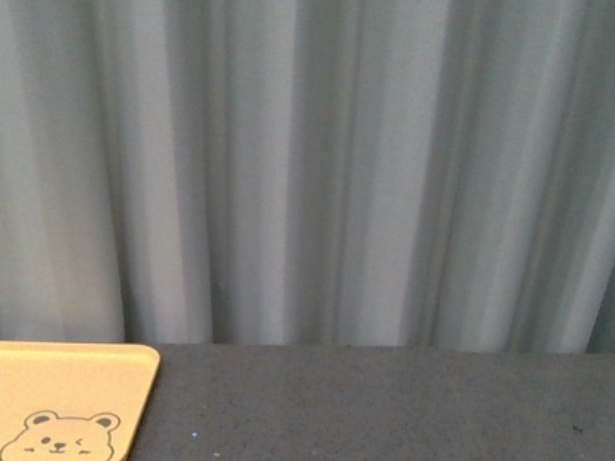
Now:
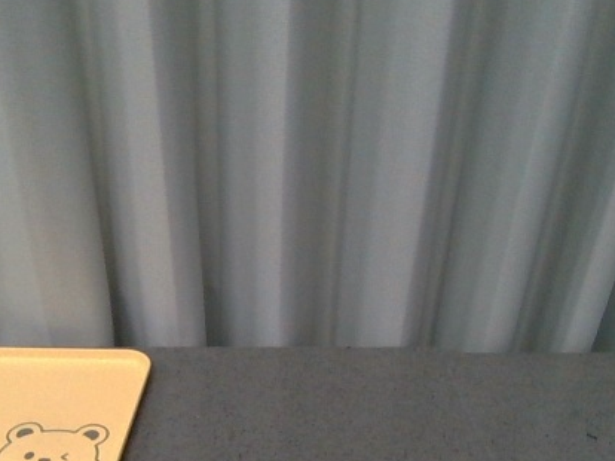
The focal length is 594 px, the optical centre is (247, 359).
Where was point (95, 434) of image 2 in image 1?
[108, 422]
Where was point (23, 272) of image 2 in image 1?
[40, 270]
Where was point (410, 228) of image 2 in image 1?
[408, 231]
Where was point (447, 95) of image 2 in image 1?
[443, 107]
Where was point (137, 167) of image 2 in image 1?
[150, 171]
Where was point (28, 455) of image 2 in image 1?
[45, 440]
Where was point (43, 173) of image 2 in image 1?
[62, 176]
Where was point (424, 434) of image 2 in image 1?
[418, 426]
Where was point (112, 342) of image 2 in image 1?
[123, 338]
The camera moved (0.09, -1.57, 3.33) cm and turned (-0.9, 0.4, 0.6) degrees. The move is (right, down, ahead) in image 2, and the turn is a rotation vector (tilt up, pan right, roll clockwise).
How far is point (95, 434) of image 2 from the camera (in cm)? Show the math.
In image 1: (108, 422)
Lens distortion: small
Without the rotation = (108, 422) rotated by (0.9, -0.4, -0.6) degrees = (104, 414)
Parallax in y = 414 − 434 = -20 px
Pixels from centre = 414 − 359 = 55 px
Depth = (focal length × move down − pixels from centre × move ahead) ÷ parallax = (594 × (-1.57) − 55 × 3.33) ÷ (-20) = (-932.58 − 183.15) ÷ (-20) = -1115.73 ÷ (-20) = 55.8 cm
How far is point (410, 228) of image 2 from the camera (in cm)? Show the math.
In image 1: (408, 231)
Lens distortion: small
Without the rotation = (408, 231) rotated by (0.9, -0.4, -0.6) degrees = (403, 220)
Parallax in y = 220 − 228 = -8 px, too small to triangulate
Depth ≈ 62.6 cm
